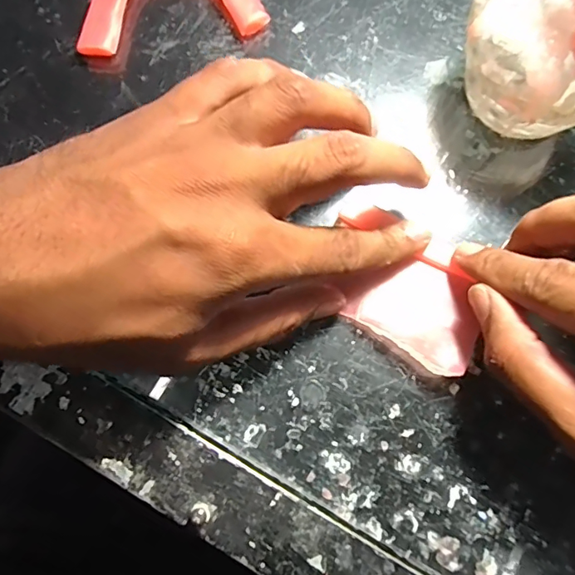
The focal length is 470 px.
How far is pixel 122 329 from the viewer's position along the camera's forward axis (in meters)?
0.146

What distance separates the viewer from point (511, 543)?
18.3 centimetres

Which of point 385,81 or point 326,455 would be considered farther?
point 385,81

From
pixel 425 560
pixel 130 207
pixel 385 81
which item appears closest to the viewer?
pixel 130 207

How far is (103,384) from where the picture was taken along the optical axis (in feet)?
0.668

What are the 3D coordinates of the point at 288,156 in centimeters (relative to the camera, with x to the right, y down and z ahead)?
(0.1, -4.2, 15.2)

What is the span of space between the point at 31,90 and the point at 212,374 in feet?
0.532

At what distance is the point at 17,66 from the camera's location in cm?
23.2

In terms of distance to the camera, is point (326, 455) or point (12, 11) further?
point (12, 11)

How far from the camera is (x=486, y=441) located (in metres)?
0.195

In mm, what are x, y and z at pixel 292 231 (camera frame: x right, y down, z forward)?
(2, -19, 162)

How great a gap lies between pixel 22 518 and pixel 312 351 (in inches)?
13.37

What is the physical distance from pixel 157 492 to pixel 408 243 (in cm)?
14.5

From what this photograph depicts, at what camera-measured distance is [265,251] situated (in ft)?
0.496

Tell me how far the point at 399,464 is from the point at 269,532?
0.193ft

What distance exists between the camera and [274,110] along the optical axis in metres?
0.155

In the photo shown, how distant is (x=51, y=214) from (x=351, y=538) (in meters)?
0.162

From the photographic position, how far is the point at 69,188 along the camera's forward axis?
0.145m

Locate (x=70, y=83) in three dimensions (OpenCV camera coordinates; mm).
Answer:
(-105, -99, 234)

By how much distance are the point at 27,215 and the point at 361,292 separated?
12.7cm

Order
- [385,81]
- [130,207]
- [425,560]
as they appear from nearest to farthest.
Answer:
[130,207] < [425,560] < [385,81]

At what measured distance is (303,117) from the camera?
16.0 centimetres

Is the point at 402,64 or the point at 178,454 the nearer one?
the point at 178,454
